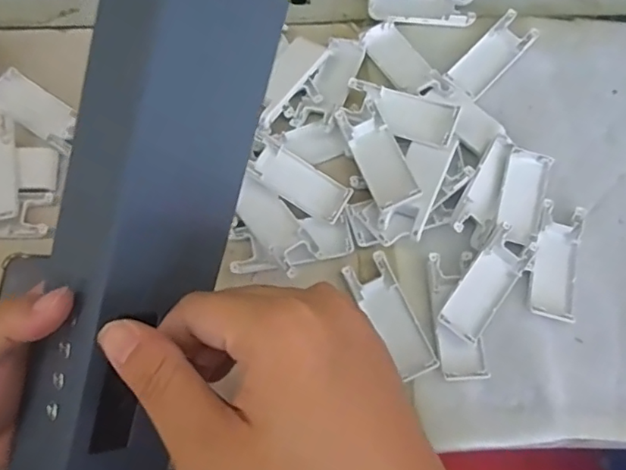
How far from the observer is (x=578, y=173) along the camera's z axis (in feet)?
1.653

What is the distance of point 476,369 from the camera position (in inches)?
17.19

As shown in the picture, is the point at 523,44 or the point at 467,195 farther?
the point at 523,44

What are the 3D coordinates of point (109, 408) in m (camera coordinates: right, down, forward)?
(-0.092, 0.078, 0.243)

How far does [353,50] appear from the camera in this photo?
0.519 metres

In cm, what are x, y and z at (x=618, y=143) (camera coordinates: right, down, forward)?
(29.0, -8.7, 51.3)

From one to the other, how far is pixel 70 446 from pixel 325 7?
0.460 meters

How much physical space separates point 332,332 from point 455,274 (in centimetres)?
29.1

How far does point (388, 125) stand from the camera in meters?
0.477

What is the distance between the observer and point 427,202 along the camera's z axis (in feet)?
1.493

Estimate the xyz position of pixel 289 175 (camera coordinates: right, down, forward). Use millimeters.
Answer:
(-21, -52, 471)

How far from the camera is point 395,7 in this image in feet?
1.756

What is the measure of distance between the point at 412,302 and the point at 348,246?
7.2 cm

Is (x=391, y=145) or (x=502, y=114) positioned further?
(x=502, y=114)

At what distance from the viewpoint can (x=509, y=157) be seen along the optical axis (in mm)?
484

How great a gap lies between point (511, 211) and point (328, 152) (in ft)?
0.561

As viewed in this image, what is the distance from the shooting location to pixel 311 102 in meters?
0.501

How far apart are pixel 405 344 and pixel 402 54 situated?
0.272m

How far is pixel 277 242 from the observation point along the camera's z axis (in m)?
0.452

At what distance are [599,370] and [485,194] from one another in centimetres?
17.5

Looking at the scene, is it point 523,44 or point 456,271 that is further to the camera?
point 523,44
